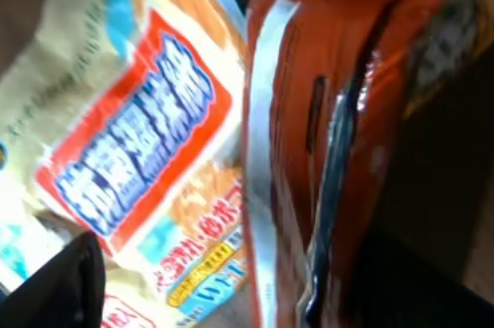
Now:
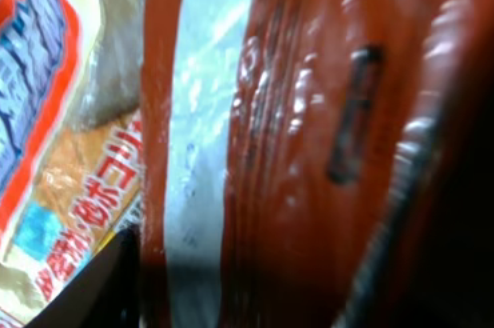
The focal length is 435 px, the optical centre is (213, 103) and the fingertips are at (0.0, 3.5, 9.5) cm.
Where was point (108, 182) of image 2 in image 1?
[231, 203]
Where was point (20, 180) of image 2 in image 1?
[151, 201]
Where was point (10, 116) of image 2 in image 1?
[137, 154]
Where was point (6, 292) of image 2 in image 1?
[125, 287]
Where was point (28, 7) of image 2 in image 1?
[161, 77]
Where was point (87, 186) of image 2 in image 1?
[215, 206]
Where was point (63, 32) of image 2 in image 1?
[208, 102]
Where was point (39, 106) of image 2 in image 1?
[175, 148]
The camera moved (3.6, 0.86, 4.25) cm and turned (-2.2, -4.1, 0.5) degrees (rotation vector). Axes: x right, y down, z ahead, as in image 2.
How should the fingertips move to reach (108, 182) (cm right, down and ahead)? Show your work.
Match in image 1: (231, 203)
Lens distortion: small
Without the rotation = (231, 203) rotated by (2.2, 4.1, -0.5) degrees = (263, 186)
Disparity in x = 263 - 108 = 155 px
Pixels from centre = 263 - 213 = 50 px
Depth = (focal length * move right - pixels from centre * move ahead) / disparity = (435 * 3.6 - 50 * 4.25) / 155 = (1566 - 212.5) / 155 = 1353.5 / 155 = 8.7 cm
Right of the camera = (x - centre x) * depth / focal length = (108 - 213) * 8.7 / 435 = -2.1 cm
Down from the camera = (y - centre y) * depth / focal length = (182 - 103) * 8.7 / 435 = 1.6 cm
Offset = (right, down, depth) - fingertips = (-2.1, 1.6, 8.7) - (0.0, 3.5, 9.5) = (-2.1, -1.9, -0.8) cm
Between the fingers? no
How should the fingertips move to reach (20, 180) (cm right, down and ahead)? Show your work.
Match in image 1: (151, 201)
Lens distortion: small
Without the rotation = (151, 201) rotated by (2.2, 4.1, -0.5) degrees = (184, 183)
Disparity in x = 184 - 20 = 164 px
Pixels from centre = 184 - 213 = -29 px
Depth = (focal length * move right - pixels from centre * move ahead) / disparity = (435 * 3.6 - (-29) * 4.25) / 164 = (1566 - (-123.25)) / 164 = 1689.25 / 164 = 10.3 cm
Right of the camera = (x - centre x) * depth / focal length = (20 - 213) * 10.3 / 435 = -4.6 cm
Down from the camera = (y - centre y) * depth / focal length = (180 - 103) * 10.3 / 435 = 1.8 cm
Offset = (right, down, depth) - fingertips = (-4.6, 1.8, 10.3) - (0.0, 3.5, 9.5) = (-4.6, -1.7, 0.8) cm
Between the fingers? maybe
